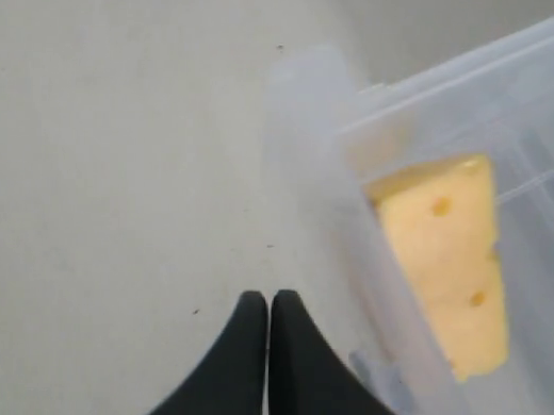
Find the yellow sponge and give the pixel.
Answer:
[444,261]

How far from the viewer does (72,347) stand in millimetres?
245

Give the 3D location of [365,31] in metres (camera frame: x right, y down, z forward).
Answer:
(0.066, -0.130, 0.384)

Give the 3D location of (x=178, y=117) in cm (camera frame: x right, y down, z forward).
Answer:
(-5.8, -5.3, 30.7)

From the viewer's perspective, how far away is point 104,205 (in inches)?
10.79

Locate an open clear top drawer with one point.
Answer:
[471, 68]

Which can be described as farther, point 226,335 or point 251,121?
point 251,121

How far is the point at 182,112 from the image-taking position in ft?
1.016

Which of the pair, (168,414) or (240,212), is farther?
(240,212)

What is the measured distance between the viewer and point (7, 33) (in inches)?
11.61

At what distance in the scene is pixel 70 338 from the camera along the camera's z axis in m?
0.246

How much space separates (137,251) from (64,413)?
7.9 cm

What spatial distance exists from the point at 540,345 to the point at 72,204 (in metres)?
0.276

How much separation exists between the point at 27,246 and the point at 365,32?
0.884 feet

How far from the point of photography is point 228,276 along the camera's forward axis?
27.9cm

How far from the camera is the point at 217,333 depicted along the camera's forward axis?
0.870ft

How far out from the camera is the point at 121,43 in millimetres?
315

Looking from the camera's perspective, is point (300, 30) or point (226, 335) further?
point (300, 30)

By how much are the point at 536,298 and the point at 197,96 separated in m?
0.235
